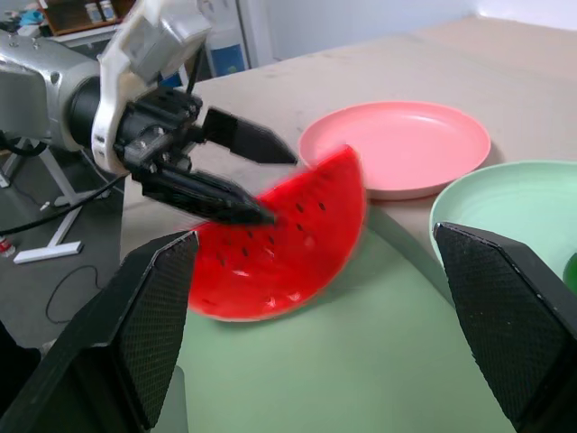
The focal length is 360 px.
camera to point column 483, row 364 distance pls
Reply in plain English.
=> From the viewpoint of this photo, point column 483, row 364 is 79 millimeters away.
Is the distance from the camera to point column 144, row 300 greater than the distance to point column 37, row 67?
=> no
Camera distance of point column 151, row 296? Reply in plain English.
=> In camera coordinates, point column 151, row 296 has a depth of 69 millimeters.
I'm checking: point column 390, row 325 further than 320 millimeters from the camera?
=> no
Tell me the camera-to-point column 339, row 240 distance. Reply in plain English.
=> In camera coordinates, point column 339, row 240 has a depth of 235 millimeters.
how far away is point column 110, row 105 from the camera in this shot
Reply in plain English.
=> Looking through the camera, point column 110, row 105 is about 210 millimeters away.
